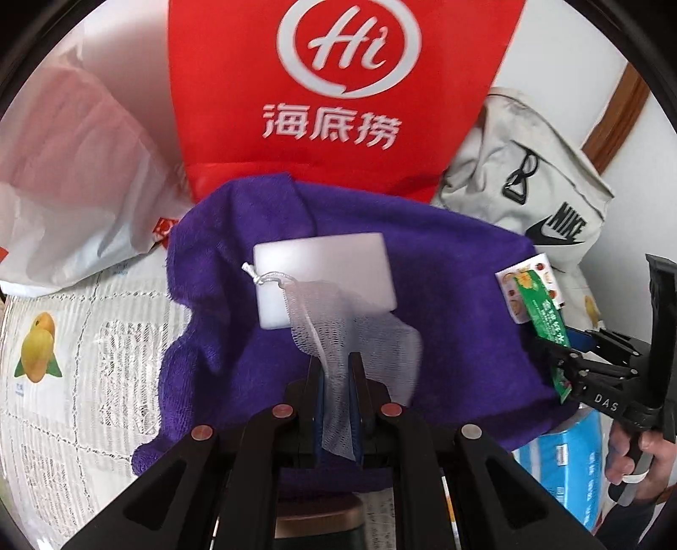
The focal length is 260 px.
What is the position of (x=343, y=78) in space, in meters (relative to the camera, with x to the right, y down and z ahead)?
(0.006, -0.135, 0.121)

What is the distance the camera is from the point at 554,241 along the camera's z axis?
0.244 metres

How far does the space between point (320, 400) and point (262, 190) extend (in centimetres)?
15.5

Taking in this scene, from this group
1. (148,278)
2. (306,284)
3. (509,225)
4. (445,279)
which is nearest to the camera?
(306,284)

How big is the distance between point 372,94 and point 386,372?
17.4 cm

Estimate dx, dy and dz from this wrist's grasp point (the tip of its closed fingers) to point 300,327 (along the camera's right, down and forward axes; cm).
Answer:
(-1.7, -1.8, 0.1)

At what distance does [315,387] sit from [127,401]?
0.460ft

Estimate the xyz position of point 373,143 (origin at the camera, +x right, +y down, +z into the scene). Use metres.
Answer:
(0.030, -0.112, 0.169)

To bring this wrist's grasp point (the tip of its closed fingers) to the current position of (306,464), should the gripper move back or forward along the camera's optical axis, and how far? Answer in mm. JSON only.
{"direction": "back", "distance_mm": 68}

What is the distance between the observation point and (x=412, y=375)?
0.141 meters

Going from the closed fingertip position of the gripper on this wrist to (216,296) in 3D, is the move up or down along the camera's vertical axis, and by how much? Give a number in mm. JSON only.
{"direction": "up", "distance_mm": 33}

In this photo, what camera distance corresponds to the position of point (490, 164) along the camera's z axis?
0.216m

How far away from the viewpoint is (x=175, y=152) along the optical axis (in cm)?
16.7

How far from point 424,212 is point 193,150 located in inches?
7.95

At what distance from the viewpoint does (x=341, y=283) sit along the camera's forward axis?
0.147 meters

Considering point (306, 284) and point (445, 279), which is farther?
point (445, 279)

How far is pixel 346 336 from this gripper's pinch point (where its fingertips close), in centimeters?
1.5

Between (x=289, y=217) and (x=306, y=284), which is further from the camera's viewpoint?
(x=289, y=217)

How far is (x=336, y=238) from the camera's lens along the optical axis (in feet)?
0.509

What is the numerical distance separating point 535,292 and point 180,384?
275 mm

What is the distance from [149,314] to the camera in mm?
154

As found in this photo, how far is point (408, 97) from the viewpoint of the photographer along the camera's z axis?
0.134 m

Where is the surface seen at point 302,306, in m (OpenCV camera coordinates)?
(-0.016, 0.007, 0.135)

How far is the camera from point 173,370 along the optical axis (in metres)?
0.108

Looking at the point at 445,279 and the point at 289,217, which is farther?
the point at 445,279

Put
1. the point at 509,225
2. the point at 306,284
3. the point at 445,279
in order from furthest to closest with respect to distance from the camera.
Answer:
the point at 509,225, the point at 445,279, the point at 306,284

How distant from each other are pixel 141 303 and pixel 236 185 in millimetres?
115
